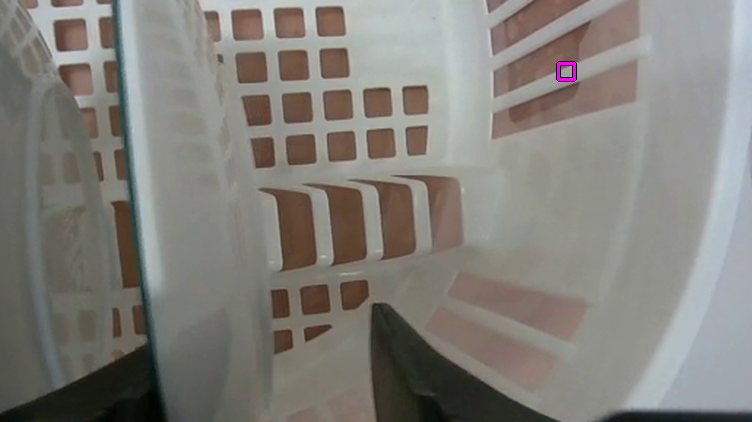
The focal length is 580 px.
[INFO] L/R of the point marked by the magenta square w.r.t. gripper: Right.
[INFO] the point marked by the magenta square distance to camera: 23.3 cm.
